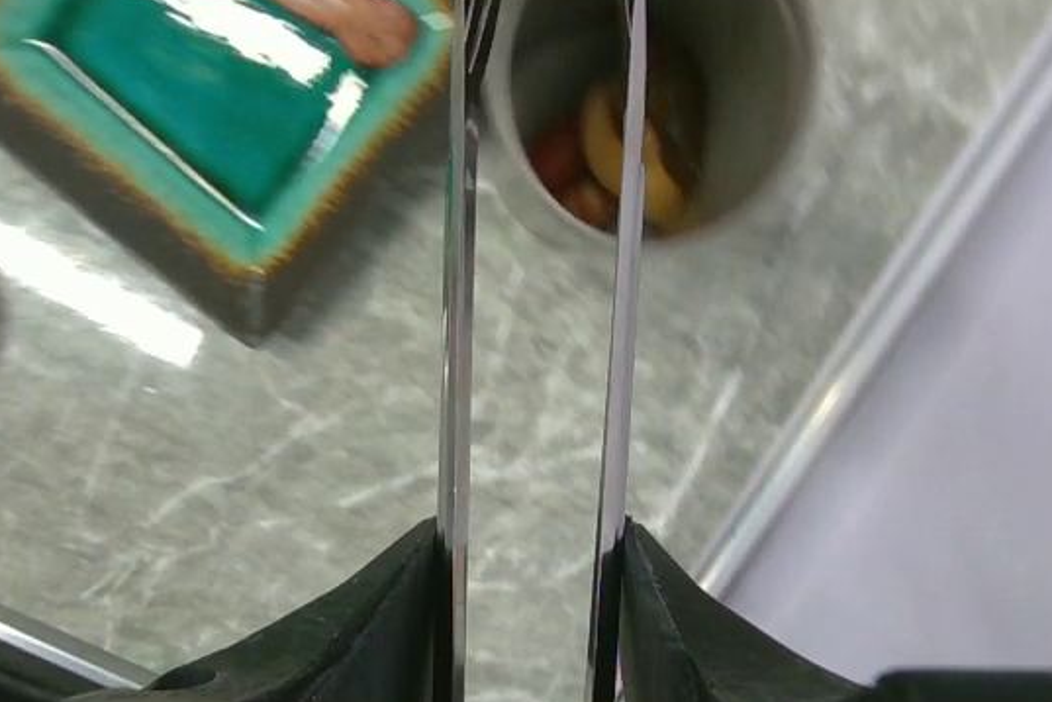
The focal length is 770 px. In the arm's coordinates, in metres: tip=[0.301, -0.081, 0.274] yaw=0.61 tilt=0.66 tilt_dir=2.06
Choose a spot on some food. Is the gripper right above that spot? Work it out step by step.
Food: pixel (375, 28)
Spot straight below the gripper: (504, 363)
Gap right in the picture ≈ -0.058 m
Gap up in the picture ≈ 0.156 m
Picture right, in the arm's axes = (cos(yaw), sin(yaw)) = (cos(0.61), sin(0.61)) = (0.820, 0.573)
Picture up, in the arm's axes = (-sin(yaw), cos(yaw)) = (-0.573, 0.820)
Move = gap right × picture right + gap up × picture up = -0.058 × (0.820, 0.573) + 0.156 × (-0.573, 0.820) = (-0.137, 0.095) m
Goal = tip + move = (0.301, -0.081) + (-0.137, 0.095) = (0.164, 0.014) m
Length of the move = √((-0.137)² + 0.095²) = 0.167 m
Lined up (within 0.02 m)? 0.167 ≥ 0.02, so no
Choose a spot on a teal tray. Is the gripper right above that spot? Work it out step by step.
Teal tray: pixel (204, 120)
Spot straight below the gripper: (504, 363)
Gap right in the picture ≈ -0.139 m
Gap up in the picture ≈ 0.117 m
Picture right, in the arm's axes = (cos(yaw), sin(yaw)) = (cos(0.61), sin(0.61)) = (0.820, 0.573)
Picture up, in the arm's axes = (-sin(yaw), cos(yaw)) = (-0.573, 0.820)
Move = gap right × picture right + gap up × picture up = -0.139 × (0.820, 0.573) + 0.117 × (-0.573, 0.820) = (-0.181, 0.016) m
Goal = tip + move = (0.301, -0.081) + (-0.181, 0.016) = (0.120, -0.065) m
Length of the move = √((-0.181)² + 0.016²) = 0.182 m
Lined up (within 0.02 m)? 0.182 ≥ 0.02, so no
